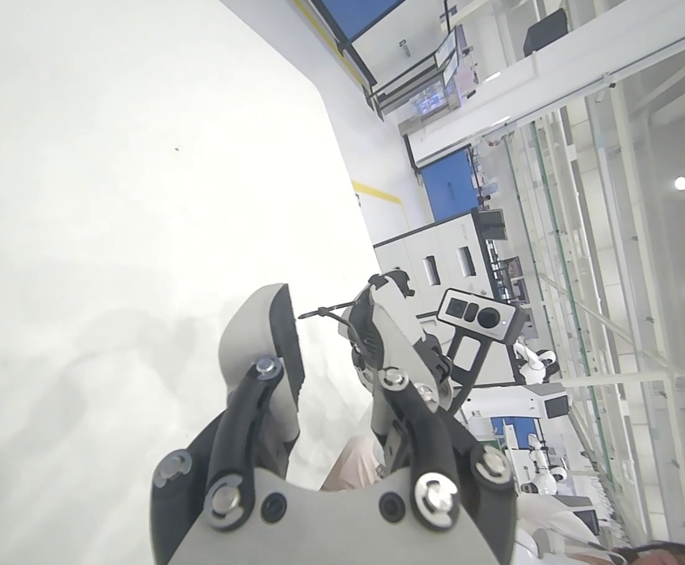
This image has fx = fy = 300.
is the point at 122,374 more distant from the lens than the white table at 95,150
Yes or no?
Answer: no
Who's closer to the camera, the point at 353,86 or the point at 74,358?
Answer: the point at 74,358
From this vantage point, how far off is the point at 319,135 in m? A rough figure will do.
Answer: 0.6 m
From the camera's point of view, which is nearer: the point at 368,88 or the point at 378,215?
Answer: the point at 378,215
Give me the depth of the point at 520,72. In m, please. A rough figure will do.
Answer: 2.9 m
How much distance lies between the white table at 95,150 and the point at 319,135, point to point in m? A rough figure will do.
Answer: 0.4 m
